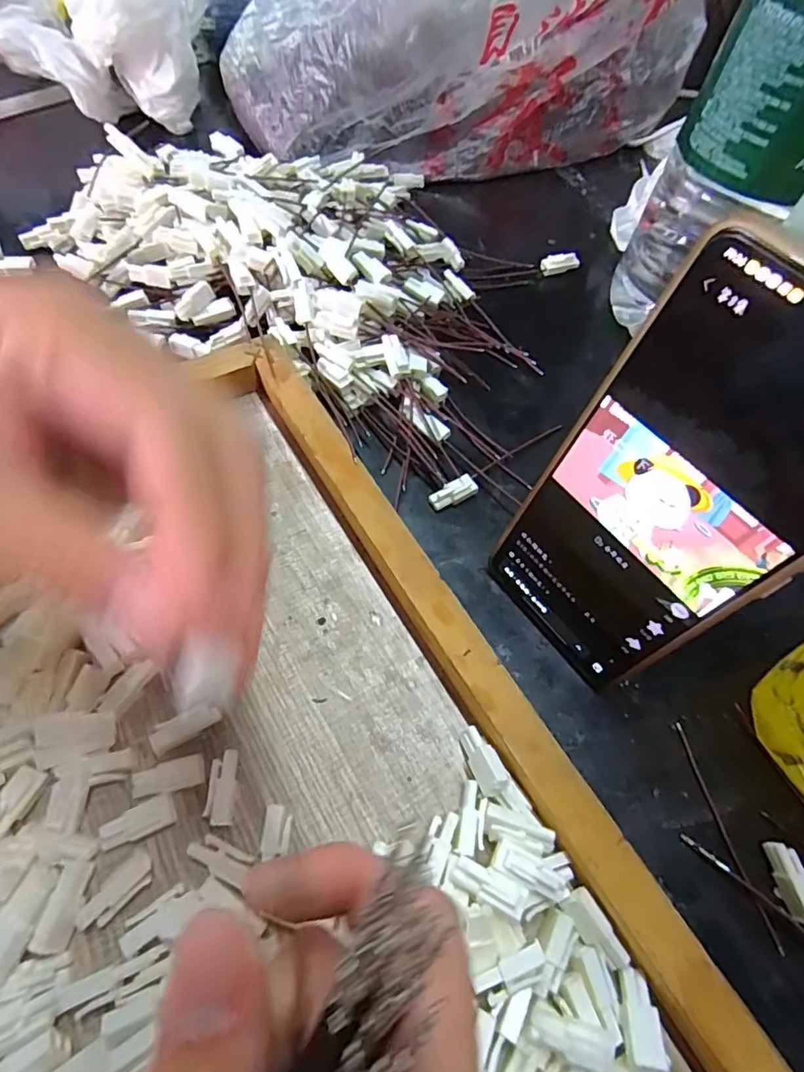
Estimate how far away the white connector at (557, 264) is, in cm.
38.3
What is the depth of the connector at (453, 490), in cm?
27.8
